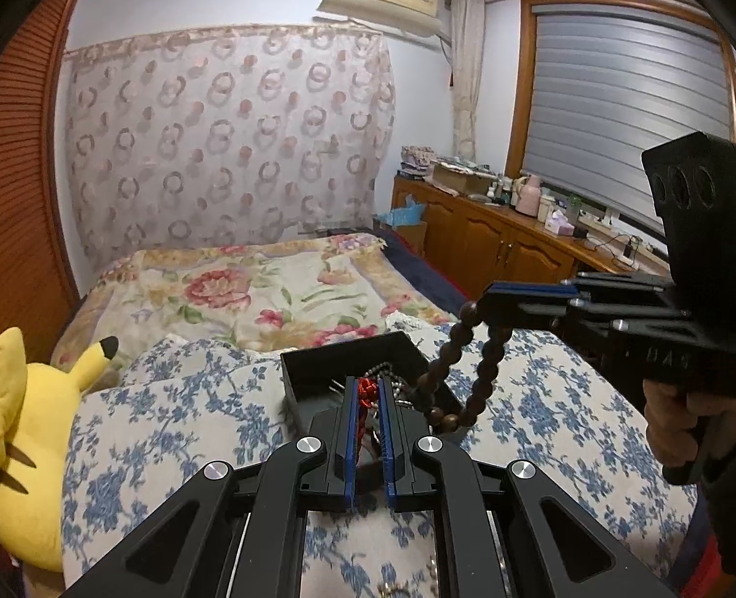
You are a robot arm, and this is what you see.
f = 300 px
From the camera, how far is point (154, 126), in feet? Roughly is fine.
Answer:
Maybe 4 feet.
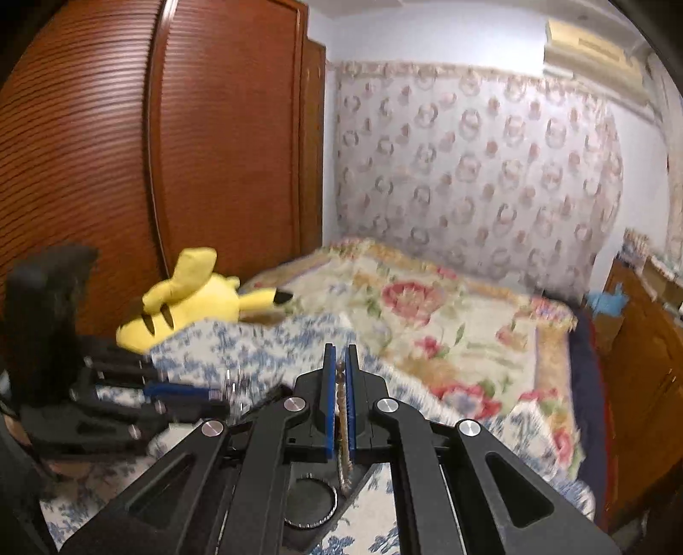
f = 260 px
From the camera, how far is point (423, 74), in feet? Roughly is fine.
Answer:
Maybe 5 feet.
